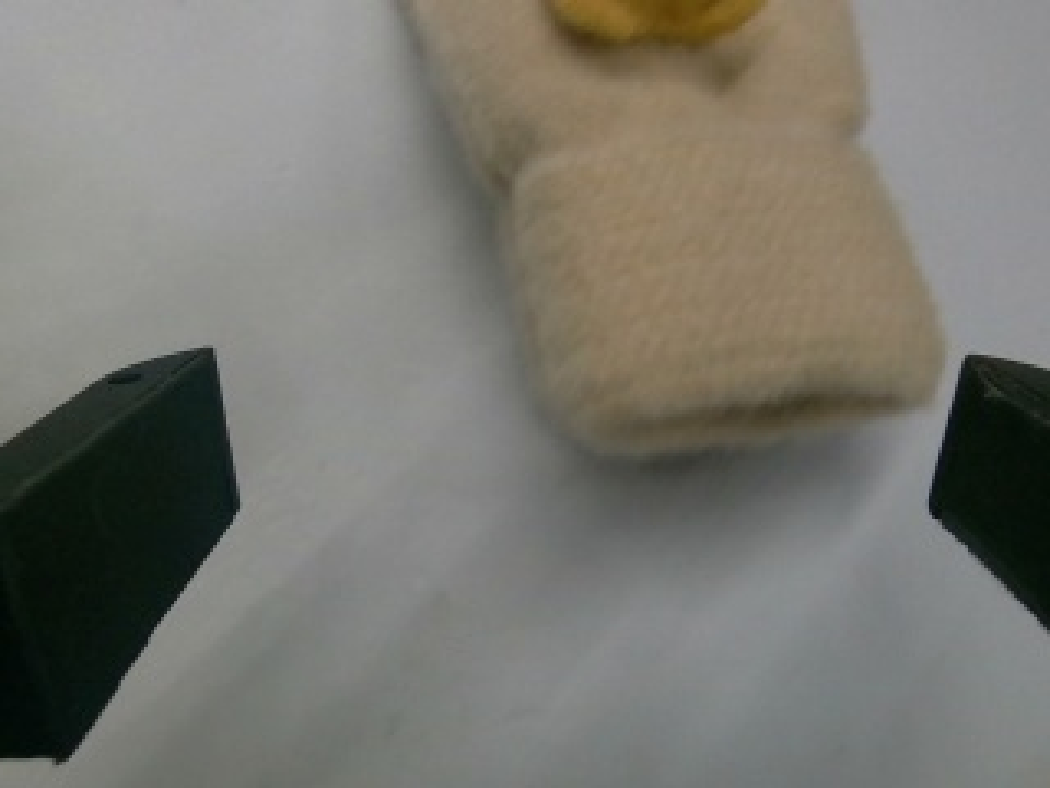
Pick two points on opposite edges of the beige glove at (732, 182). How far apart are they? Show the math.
Actual span ~ 7.1 cm
Edges: (510, 245), (854, 148)
Span in the image = sqrt((854 - 510)**2 + (245 - 148)**2) = 357 px
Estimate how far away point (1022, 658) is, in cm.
13.6
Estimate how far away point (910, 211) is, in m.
0.18
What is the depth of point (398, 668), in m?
0.12
